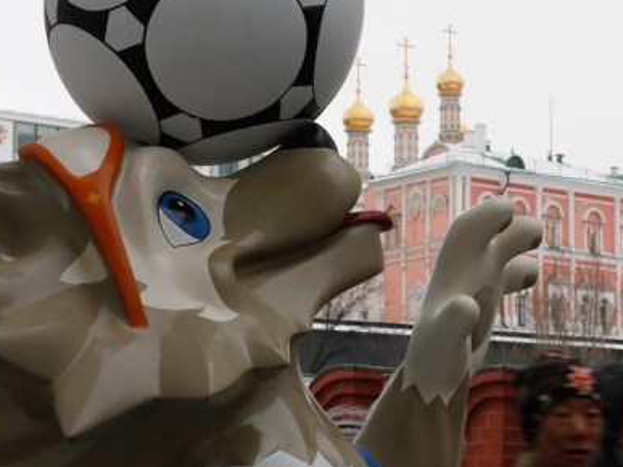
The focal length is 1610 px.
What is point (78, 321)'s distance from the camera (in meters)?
2.47

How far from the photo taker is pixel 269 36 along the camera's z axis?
8.90 ft

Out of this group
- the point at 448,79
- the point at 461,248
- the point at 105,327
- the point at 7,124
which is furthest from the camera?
the point at 448,79

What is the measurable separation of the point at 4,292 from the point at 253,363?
15.9 inches

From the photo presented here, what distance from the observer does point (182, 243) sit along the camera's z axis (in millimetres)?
2637

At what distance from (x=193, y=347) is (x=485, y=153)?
56819 millimetres

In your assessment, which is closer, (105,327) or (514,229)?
(105,327)

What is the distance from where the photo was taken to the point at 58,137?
2.66m

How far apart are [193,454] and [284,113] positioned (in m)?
0.64

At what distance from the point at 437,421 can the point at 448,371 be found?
106 millimetres

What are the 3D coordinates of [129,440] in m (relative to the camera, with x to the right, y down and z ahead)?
(-0.28, 0.32, 2.49)

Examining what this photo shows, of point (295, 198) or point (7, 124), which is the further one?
point (7, 124)

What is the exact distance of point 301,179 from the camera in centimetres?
279

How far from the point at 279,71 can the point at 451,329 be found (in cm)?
62

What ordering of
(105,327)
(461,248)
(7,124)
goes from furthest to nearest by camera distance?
(7,124) → (461,248) → (105,327)

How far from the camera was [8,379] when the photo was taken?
8.01 feet

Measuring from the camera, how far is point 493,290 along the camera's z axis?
3.19 m

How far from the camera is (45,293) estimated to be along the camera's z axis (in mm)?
2519

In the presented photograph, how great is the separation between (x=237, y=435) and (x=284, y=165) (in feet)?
1.61

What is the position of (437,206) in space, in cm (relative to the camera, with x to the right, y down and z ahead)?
(434, -92, 5567)

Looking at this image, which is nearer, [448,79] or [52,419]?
[52,419]

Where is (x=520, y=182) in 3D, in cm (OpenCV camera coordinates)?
(724, -175, 5564)

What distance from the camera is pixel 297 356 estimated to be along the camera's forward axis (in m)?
2.79
